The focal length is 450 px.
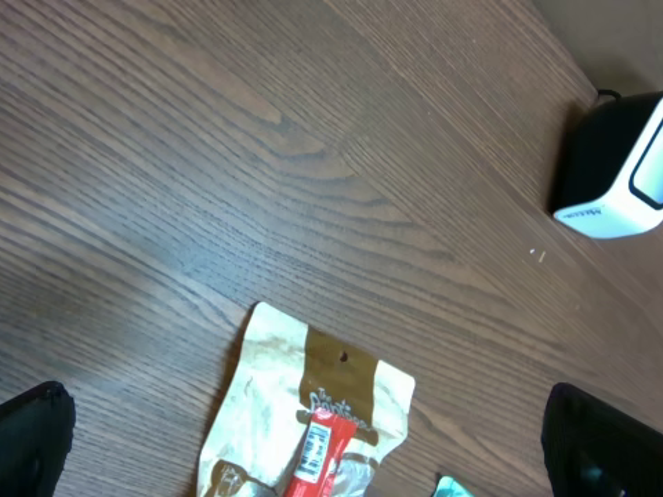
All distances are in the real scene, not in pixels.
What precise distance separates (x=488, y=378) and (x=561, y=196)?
0.610ft

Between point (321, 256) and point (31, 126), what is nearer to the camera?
point (31, 126)

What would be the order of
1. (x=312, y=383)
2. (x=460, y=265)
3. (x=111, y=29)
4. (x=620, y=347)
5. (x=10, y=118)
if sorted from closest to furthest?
(x=10, y=118)
(x=111, y=29)
(x=312, y=383)
(x=460, y=265)
(x=620, y=347)

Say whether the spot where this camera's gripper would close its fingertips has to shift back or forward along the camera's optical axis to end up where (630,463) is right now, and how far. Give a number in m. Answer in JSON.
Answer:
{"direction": "back", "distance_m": 0.028}

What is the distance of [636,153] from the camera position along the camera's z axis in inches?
15.37

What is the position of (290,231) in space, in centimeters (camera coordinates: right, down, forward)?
(-2.8, -1.2, 29.9)

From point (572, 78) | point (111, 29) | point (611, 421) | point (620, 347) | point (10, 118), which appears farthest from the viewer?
point (620, 347)

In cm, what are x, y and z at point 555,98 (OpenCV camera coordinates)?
(21.9, -14.7, 45.1)

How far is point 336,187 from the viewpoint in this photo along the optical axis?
318 millimetres

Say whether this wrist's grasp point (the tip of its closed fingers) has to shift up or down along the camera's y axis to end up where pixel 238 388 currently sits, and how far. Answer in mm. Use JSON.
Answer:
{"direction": "down", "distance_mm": 51}

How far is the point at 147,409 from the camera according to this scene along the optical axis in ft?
0.824

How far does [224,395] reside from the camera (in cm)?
27.5

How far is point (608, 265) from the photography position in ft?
1.657

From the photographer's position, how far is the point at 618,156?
399 millimetres

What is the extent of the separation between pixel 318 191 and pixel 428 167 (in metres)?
0.105

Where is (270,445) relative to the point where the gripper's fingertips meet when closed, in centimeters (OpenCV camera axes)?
(-3.1, 8.7, 17.8)

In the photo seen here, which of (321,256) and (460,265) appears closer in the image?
(321,256)

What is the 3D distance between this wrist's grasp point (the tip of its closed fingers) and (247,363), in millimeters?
187

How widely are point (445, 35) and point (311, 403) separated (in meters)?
0.306

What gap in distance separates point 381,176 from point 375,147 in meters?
0.022

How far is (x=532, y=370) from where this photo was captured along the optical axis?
1.439 feet

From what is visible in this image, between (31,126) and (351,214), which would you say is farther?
(351,214)

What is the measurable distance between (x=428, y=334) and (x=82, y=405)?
31.1 cm

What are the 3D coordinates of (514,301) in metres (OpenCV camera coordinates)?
(0.167, 0.049, 0.422)

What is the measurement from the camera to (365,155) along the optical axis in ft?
1.085

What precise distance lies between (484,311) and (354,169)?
0.179m

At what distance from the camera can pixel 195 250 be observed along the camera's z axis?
0.265m
